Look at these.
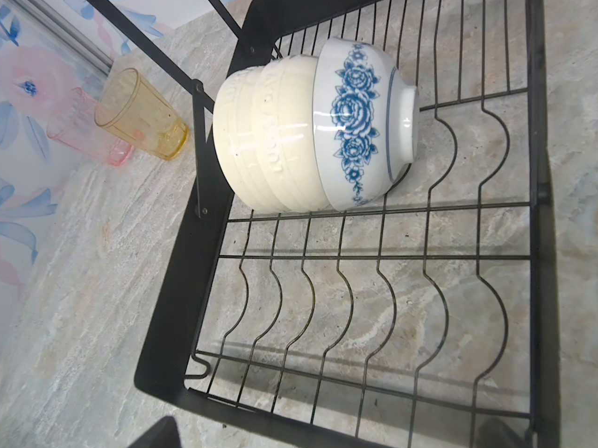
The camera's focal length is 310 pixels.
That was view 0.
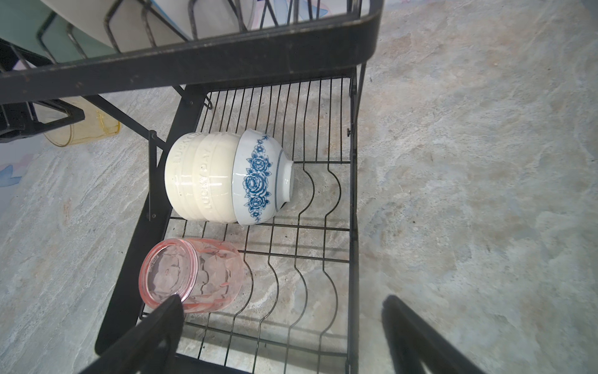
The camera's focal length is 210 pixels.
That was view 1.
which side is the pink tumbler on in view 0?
left
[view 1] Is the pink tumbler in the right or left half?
left
